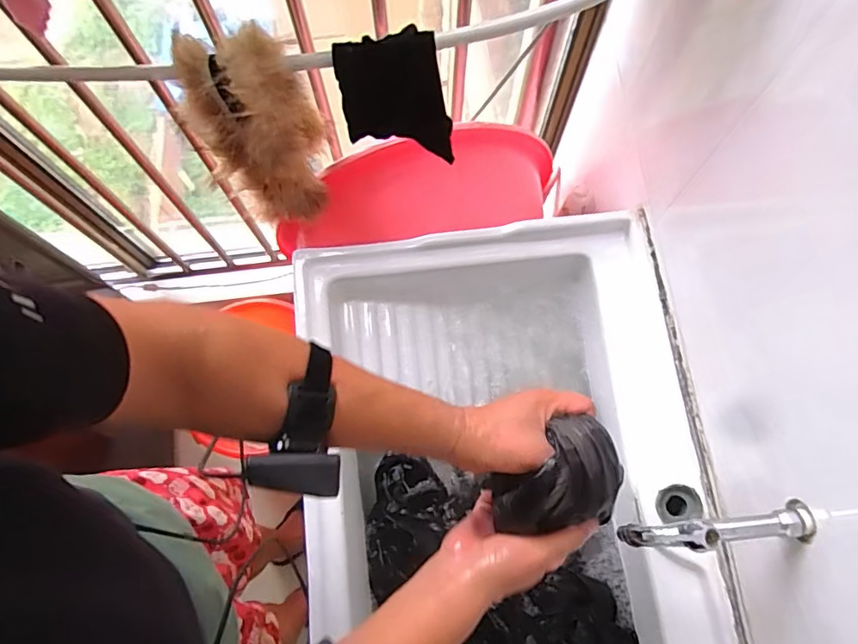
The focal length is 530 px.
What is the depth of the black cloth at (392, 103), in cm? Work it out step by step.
Edge pixels: (412, 25), (438, 157)
Actual size ≈ 16.9 cm
Size in pixels = √((438 − 412)² + (157 − 25)²) = 135 px
Distance = focal length × actual size ÷ size in pixels = 530 × 16.9 ÷ 135 = 66.3 cm
